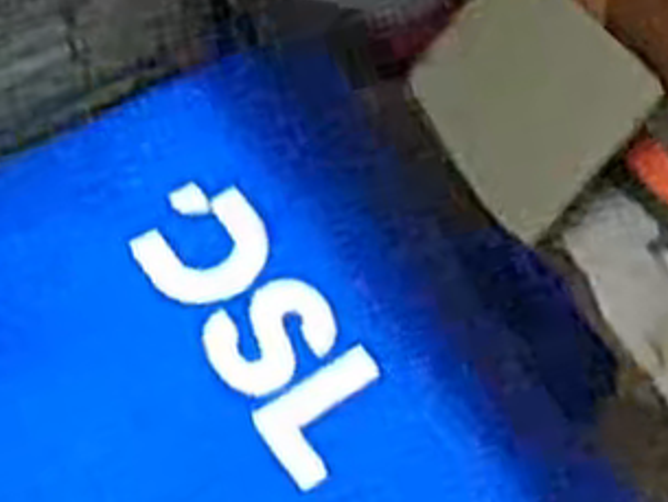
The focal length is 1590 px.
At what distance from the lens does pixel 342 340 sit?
109.1cm

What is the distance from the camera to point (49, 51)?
3.719ft

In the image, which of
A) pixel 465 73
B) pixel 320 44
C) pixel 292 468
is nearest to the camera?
pixel 292 468

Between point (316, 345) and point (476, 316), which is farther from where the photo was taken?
point (476, 316)

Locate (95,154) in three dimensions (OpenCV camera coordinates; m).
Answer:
(-0.171, -0.070, 1.172)

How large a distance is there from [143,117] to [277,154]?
3.97 inches

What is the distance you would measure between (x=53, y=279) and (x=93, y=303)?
3.5cm

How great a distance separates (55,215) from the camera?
3.785ft

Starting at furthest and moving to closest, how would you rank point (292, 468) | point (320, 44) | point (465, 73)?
1. point (465, 73)
2. point (320, 44)
3. point (292, 468)

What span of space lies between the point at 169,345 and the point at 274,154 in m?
0.167

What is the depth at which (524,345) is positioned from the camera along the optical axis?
1.292 metres

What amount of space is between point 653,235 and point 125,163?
0.517 metres

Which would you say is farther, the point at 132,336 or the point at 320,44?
the point at 320,44

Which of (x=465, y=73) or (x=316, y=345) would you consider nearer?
(x=316, y=345)

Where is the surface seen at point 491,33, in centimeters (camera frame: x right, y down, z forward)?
(13.7, -18.9, 137.7)

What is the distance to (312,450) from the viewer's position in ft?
3.460

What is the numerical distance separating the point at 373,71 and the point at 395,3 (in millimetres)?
62

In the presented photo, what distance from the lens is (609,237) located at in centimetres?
143.2

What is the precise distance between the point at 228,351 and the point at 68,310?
118mm

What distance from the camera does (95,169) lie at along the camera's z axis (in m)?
1.167

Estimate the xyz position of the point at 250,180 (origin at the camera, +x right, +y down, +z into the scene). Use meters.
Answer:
(-0.060, -0.051, 1.165)

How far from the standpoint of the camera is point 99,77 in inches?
45.58

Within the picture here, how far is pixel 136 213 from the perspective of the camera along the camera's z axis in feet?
3.805
